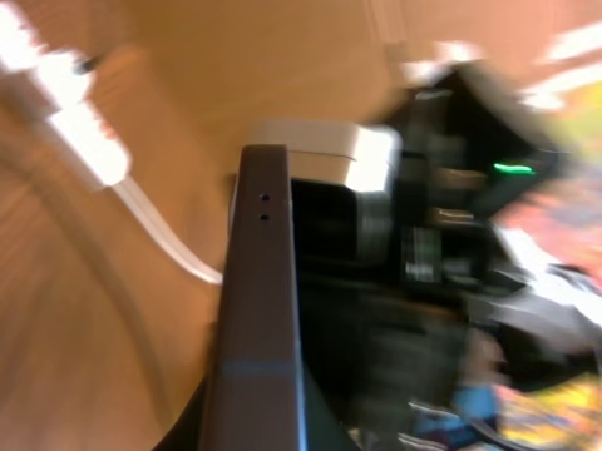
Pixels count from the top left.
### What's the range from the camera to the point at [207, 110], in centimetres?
Relative to the camera, the point at [207, 110] sits at a depth of 82.7 cm.

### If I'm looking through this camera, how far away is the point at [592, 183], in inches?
The point at [592, 183] has a depth from the camera of 42.8 in.

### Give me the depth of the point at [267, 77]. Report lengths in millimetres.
The camera is separated from the point at [267, 77] by 795 mm.

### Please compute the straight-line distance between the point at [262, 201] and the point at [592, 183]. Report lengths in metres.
Measured point to point, the point at [262, 201] and the point at [592, 183] are 1.239 m apart.

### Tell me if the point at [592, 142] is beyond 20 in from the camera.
Yep.

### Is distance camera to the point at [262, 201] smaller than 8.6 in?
Yep.

